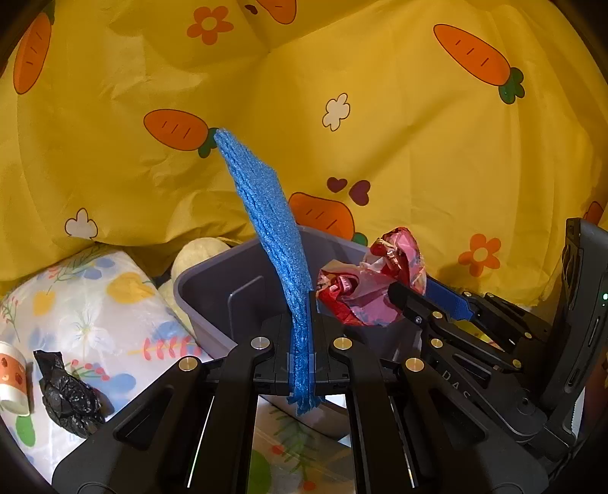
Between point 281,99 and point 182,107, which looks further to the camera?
point 281,99

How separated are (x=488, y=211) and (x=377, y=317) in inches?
11.39

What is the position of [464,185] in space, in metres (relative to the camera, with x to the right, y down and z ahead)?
(0.259, -0.090, 0.293)

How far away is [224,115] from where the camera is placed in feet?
1.327

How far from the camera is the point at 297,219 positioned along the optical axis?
471mm

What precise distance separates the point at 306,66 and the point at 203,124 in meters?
0.230

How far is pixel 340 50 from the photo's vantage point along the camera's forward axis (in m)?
0.298

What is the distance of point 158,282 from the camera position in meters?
0.461

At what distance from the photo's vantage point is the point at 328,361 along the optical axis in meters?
0.071

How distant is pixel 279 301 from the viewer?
1.307 ft

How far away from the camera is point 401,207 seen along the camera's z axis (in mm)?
378

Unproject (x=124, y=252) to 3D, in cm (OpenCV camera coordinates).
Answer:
(-32.1, 1.9, 33.1)

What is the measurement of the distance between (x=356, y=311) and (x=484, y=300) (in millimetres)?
104

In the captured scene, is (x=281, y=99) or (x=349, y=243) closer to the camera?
(x=349, y=243)

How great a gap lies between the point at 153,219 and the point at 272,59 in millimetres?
408

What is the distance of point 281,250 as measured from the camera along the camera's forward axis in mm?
108

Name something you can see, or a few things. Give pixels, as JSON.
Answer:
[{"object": "paper cup", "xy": [11, 376]}, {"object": "blue foam fruit net", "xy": [266, 212]}, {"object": "floral cloth", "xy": [87, 315]}, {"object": "black crumpled bag", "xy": [66, 395]}]

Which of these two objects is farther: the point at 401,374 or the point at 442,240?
the point at 442,240
